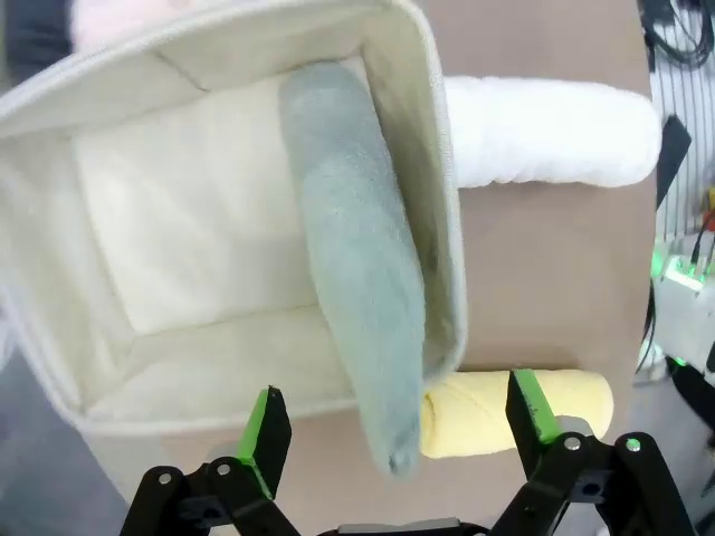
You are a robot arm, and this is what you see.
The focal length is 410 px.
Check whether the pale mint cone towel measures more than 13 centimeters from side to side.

no

